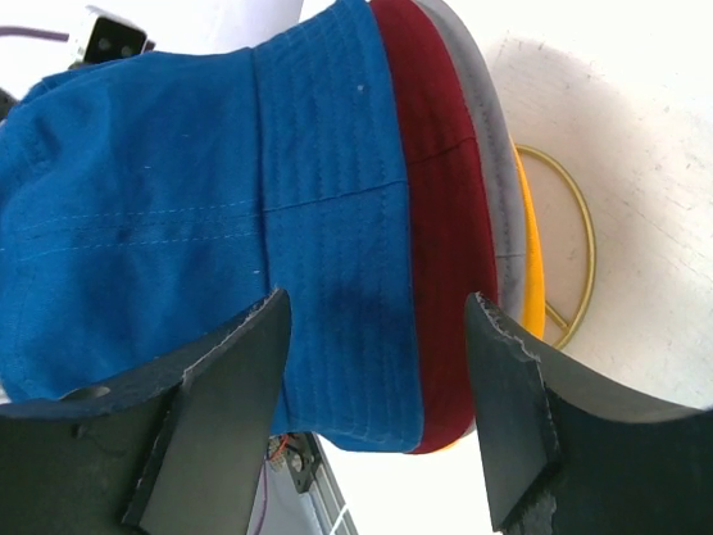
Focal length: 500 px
If the wrist camera were rolled a full turn about its viewing axis before the shot, which side of the dark red hat at (x=453, y=250) would the blue hat at (x=164, y=187) appear on, left or right?
a) right
b) left

b)

If this picture were rotated 180 degrees, would the dark red hat at (x=453, y=250) end up to the left or right of the blue hat at (x=164, y=187)?
a) right
b) left

b)

